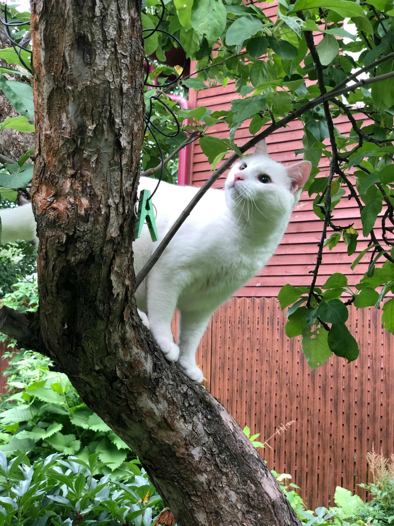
- At what distance from the camera does the spot at pixel (283, 194) appear? [inches] Just the number.
= 48.6
- At what distance from the camera does the green clothespin at (145, 215) appear? [inches] Just the number.
= 35.8
- At what distance from the camera does the spot at pixel (131, 339) appear? [inches] Just the number.
= 36.1
- At what distance from the camera does the spot at pixel (163, 420) appear? [inches] Just the number.
= 39.2
- At what distance from the camera does the spot at pixel (103, 346) appear? [inches] Just the number.
= 35.0
- What's the distance between the green clothespin at (145, 215) and the spot at pixel (163, 420)? [inches] Just the number.
= 12.7
- How far off is the spot at pixel (131, 339) from the spot at pixel (283, 194)? [inches] Just the number.
= 18.7
